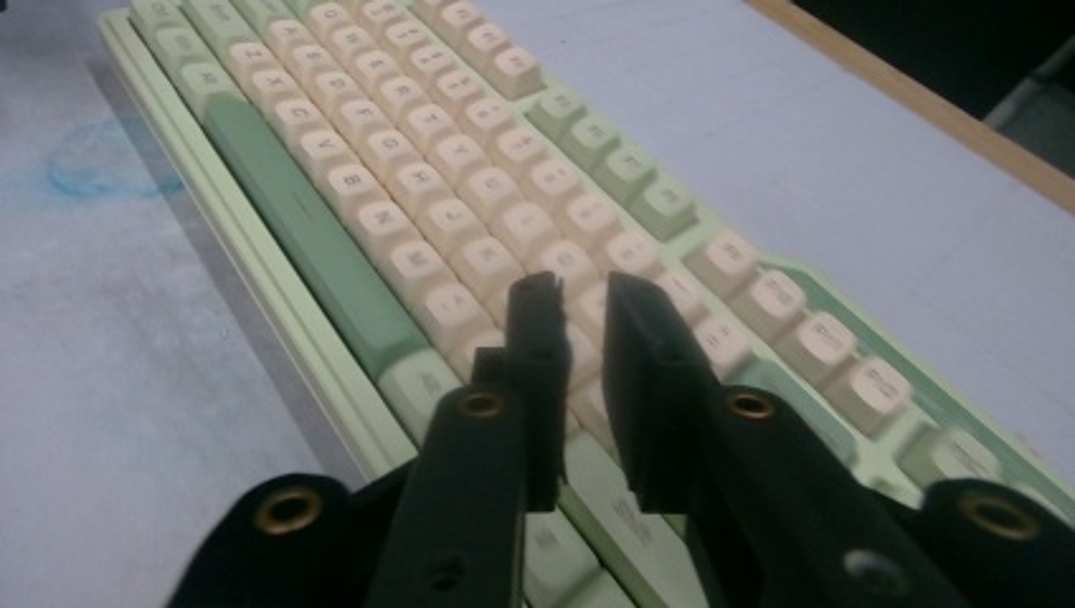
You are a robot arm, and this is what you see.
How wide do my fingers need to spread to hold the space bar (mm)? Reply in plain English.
It measures about 16 mm.
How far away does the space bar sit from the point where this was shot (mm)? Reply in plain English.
145 mm, roughly.
